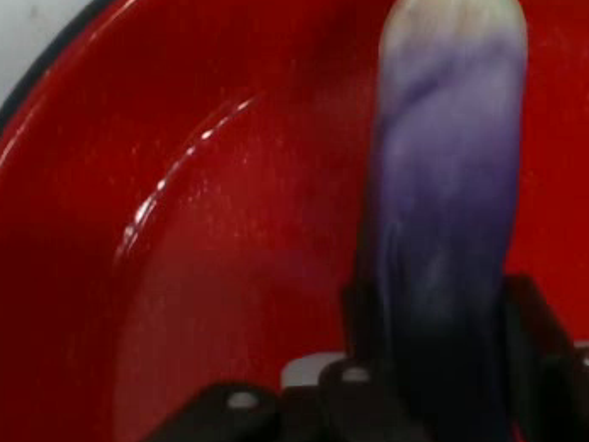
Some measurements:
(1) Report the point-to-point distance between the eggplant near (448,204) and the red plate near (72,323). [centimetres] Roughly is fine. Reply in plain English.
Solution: In the real scene, the eggplant near (448,204) and the red plate near (72,323) are separated by 10 cm, point to point.
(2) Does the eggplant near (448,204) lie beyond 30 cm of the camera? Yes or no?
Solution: no
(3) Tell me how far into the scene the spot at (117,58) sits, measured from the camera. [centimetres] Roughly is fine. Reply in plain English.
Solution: Along the camera's viewing axis, the spot at (117,58) is 22 cm out.
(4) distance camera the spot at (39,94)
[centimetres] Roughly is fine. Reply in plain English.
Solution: The spot at (39,94) appears at a camera distance of 21 cm.
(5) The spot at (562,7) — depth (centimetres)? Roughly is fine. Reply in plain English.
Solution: Measured from the camera, the spot at (562,7) is 24 cm away.
